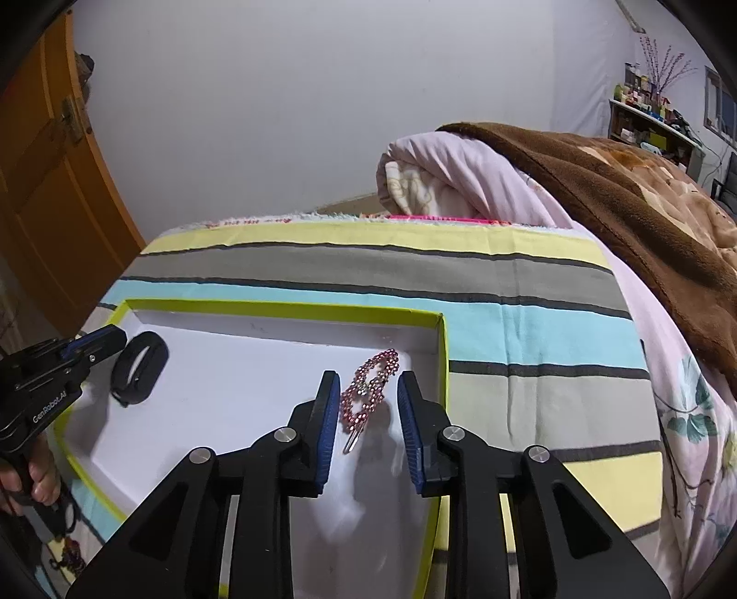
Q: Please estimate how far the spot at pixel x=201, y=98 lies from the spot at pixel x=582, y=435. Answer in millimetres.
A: approx. 1267 millimetres
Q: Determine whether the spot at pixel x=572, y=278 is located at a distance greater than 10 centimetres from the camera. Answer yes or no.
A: yes
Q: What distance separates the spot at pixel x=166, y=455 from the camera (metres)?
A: approx. 0.128 metres
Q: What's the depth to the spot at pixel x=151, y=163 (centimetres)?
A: approx. 80.1 centimetres
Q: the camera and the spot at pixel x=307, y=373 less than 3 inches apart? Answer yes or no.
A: no
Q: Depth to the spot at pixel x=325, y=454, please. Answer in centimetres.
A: approx. 7.8 centimetres
